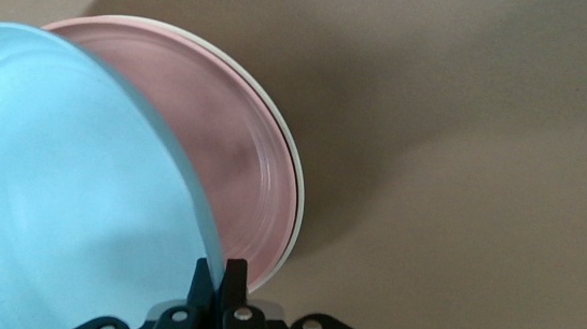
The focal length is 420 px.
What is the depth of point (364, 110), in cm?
22.9
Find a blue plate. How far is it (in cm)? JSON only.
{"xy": [42, 200], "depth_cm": 20.7}
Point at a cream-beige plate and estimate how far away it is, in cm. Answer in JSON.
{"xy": [301, 191], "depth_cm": 22.2}
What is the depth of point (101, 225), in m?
0.195
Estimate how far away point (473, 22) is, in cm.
19.9
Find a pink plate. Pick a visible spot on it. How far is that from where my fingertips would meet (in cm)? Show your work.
Where the fingertips would meet: at (223, 279), depth ≈ 16.4 cm
Pink plate: at (226, 137), depth ≈ 23.3 cm
Forward = object depth − fingertip depth = 23.3 − 16.4 = 6.9 cm
Right of the fingertips ≈ -0.2 cm
Down from the fingertips ≈ -5.4 cm
Distance = √(forward² + right² + down²) = √(6.9² + (-0.2)² + (-5.4)²) = 8.8 cm
